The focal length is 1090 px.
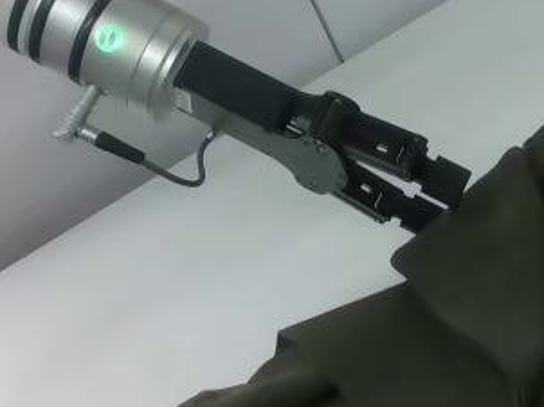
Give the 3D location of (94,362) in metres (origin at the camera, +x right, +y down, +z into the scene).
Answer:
(-0.108, 0.097, 0.686)

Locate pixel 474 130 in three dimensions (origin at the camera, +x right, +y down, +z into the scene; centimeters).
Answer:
(13.0, -4.7, 69.6)

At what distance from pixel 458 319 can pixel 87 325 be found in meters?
0.303

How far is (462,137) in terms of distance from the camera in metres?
0.695

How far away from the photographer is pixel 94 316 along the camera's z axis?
74.1 centimetres

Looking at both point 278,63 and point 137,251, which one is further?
point 278,63

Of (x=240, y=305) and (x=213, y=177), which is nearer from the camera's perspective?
(x=240, y=305)

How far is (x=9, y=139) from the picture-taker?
2.915 ft

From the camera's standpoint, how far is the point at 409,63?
2.760 ft

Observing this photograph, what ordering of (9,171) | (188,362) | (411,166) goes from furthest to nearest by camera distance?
(9,171) > (188,362) > (411,166)

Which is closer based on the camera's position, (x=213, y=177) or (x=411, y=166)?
(x=411, y=166)

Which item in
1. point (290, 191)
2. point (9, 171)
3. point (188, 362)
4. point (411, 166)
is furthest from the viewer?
point (9, 171)

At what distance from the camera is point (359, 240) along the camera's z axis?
652 mm

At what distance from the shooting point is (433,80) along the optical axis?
2.602 feet

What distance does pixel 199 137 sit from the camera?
36.49 inches

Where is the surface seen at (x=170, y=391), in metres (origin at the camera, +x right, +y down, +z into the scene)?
(-0.056, 0.103, 0.618)

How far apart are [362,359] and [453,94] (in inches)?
11.18

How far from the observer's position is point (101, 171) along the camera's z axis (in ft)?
3.014

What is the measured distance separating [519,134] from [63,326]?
328 millimetres

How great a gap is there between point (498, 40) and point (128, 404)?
14.86 inches

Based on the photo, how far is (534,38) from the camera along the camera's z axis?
766mm

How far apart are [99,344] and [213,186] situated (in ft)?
0.569

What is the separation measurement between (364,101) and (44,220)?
290 millimetres
